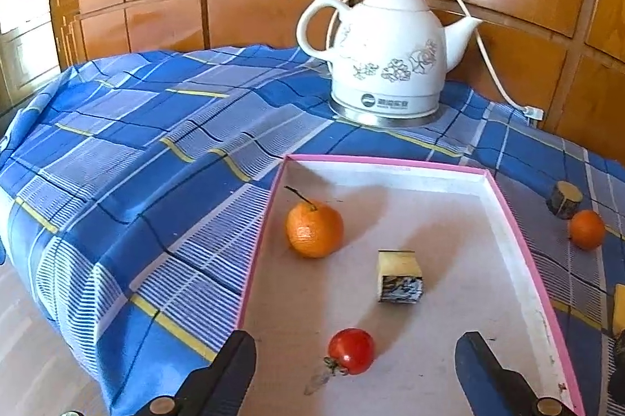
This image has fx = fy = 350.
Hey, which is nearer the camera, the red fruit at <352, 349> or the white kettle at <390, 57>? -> the red fruit
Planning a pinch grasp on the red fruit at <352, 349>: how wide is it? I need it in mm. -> 24 millimeters
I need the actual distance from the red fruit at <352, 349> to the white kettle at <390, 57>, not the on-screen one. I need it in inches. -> 13 inches
